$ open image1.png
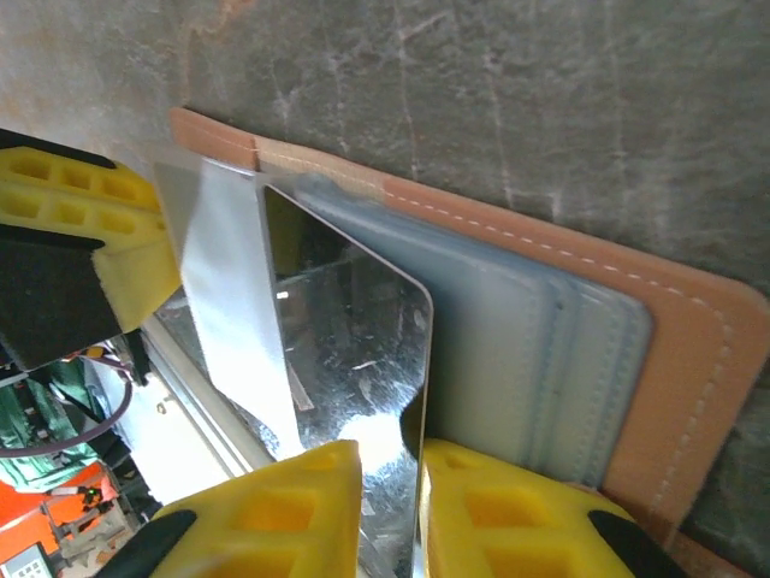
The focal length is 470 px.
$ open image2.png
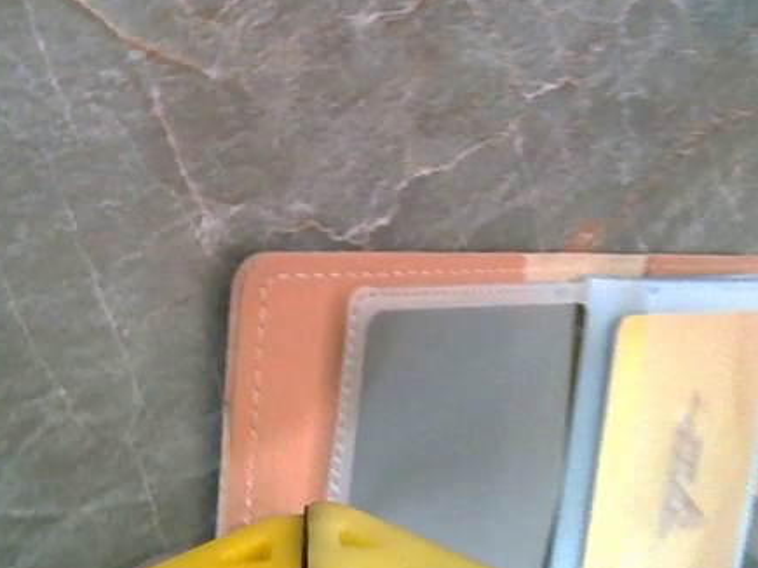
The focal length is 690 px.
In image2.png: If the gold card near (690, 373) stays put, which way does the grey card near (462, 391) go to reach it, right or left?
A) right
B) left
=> A) right
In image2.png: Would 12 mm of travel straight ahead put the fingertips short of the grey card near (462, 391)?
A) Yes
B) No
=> A) Yes
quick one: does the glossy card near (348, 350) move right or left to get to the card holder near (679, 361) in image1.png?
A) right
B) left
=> A) right
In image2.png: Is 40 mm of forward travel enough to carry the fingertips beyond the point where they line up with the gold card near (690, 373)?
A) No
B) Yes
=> A) No
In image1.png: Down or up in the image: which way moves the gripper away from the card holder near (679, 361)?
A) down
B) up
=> A) down
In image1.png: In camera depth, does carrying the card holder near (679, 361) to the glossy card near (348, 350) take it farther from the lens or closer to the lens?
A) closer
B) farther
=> B) farther
